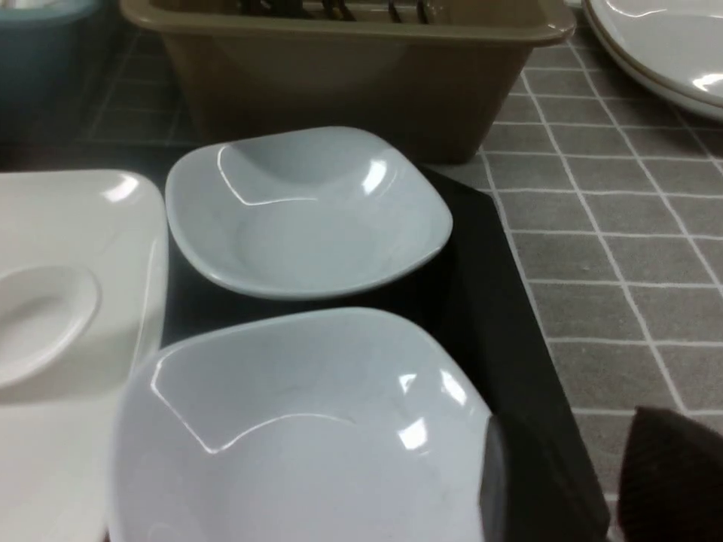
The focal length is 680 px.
What's the distance from my viewpoint to the spot at pixel (515, 296) in mm? Format: JSON

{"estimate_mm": 275}

Has the spot at pixel (287, 282) got more than 180 mm of space between it and the camera? Format: JSON

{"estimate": true}

Measure the spot at pixel (515, 296) to the spot at pixel (276, 338), straight line. (Unit: mm) Format: JSON

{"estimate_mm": 96}

Taking depth into account, what's the distance between the spot at pixel (589, 286) and the spot at pixel (287, 282) in mm? Format: JSON

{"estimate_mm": 146}

How far into the scene is the spot at pixel (74, 344), counting from the camera in mm? Format: JSON

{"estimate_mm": 277}

What's the front-to-back distance from the spot at pixel (276, 338) to the spot at pixel (589, 286), relative to the camera in mm? Format: JSON

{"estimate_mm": 72}

